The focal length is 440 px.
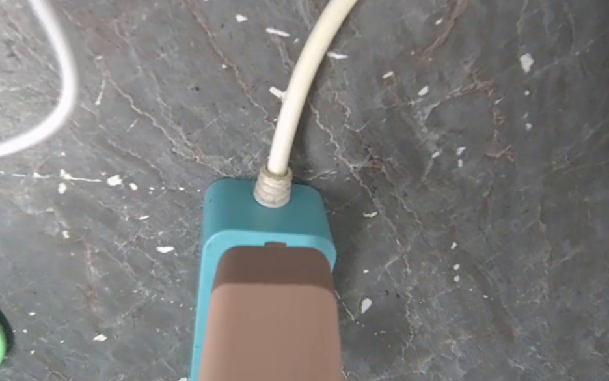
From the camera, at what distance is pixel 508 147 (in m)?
0.185

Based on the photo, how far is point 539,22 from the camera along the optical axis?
0.159m

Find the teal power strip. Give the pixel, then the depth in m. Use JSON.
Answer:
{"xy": [261, 221], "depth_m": 0.156}

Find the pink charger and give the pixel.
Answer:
(268, 363)

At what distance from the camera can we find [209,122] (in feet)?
0.521

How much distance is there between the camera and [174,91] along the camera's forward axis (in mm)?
151

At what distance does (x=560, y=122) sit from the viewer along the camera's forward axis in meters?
0.182

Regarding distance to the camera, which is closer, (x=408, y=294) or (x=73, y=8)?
(x=73, y=8)

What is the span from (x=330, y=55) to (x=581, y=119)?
0.108 m

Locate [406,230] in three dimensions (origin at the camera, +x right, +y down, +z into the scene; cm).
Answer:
(4.5, 1.7, 20.1)

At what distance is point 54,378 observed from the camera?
218 millimetres

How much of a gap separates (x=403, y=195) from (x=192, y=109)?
0.308ft

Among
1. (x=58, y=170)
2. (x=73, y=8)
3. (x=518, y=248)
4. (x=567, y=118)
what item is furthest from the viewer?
(x=518, y=248)

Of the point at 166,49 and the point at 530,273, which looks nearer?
the point at 166,49

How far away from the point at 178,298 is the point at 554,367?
226 mm

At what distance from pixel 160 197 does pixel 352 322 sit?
0.116 meters

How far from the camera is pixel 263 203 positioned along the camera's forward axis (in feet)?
0.534

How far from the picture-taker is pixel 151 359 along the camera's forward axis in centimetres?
22.1

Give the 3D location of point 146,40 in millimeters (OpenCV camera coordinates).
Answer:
(-53, -46, 141)
